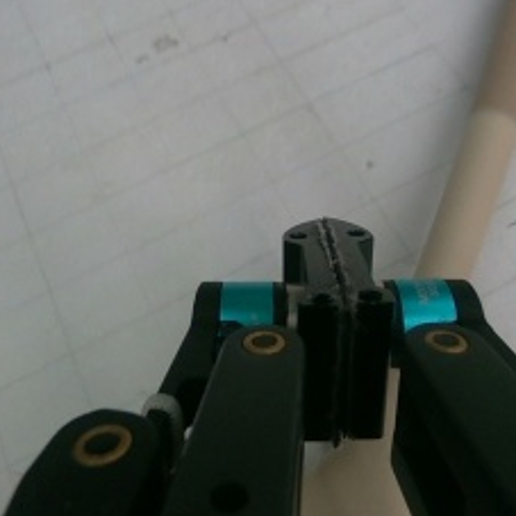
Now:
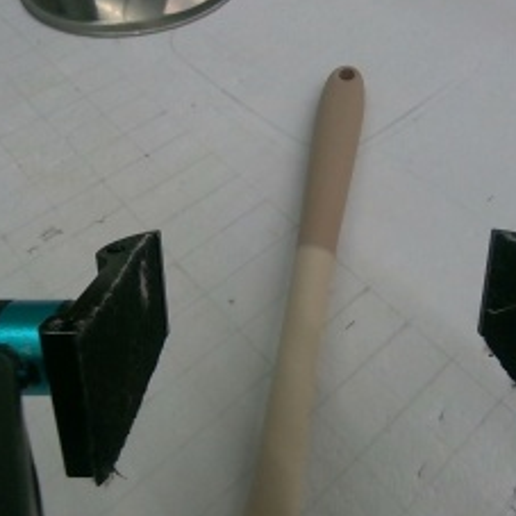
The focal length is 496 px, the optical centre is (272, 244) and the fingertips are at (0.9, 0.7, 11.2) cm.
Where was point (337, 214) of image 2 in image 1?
out of view
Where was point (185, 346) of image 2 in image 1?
[304, 208]
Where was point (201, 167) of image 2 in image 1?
out of view
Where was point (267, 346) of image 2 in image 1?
[408, 226]
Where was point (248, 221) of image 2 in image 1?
[406, 69]
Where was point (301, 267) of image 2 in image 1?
[476, 133]
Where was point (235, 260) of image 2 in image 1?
[382, 114]
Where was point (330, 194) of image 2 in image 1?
out of view
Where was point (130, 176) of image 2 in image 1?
out of view
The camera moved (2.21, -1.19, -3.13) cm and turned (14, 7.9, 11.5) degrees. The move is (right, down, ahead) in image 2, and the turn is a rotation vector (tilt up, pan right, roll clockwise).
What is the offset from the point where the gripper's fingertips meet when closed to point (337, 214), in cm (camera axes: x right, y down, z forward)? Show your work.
Same point in image 1: out of view, so can't triangulate
Depth ≈ 20.0 cm
Right of the camera = (x − centre x) × depth ÷ focal length = (337 − 272) × 20.0 ÷ 496 = 2.6 cm
Down from the camera = (y − centre y) × depth ÷ focal length = (214 − 244) × 20.0 ÷ 496 = -1.2 cm
Offset = (right, down, depth) − fingertips = (2.6, -1.2, 20.0) − (0.9, 0.7, 11.2) = (1.7, -1.9, 8.8) cm
Is that point where the fingertips would close? no
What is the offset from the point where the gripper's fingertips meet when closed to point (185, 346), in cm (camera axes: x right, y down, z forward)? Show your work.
Same point in image 1: (304, 208)
Lens distortion: small
Without the rotation = (304, 208) rotated by (-14, -7.9, -11.5) degrees = (240, 331)
Parallax in x = 240 − 185 = 55 px
Pixels from centre = 240 − 272 = -32 px
Depth = (focal length × move right − pixels from centre × move ahead) ÷ parallax = (496 × 2.21 − (-32) × (-3.13)) ÷ 55 = (1096.16 − 100.16) ÷ 55 = 996 ÷ 55 = 18.1 cm
Right of the camera = (x − centre x) × depth ÷ focal length = (185 − 272) × 18.1 ÷ 496 = -3.2 cm
Down from the camera = (y − centre y) × depth ÷ focal length = (346 − 244) × 18.1 ÷ 496 = 3.7 cm
Offset = (right, down, depth) − fingertips = (-3.2, 3.7, 18.1) − (0.9, 0.7, 11.2) = (-4.1, 3.0, 6.9) cm
Is that point where the fingertips would close? no
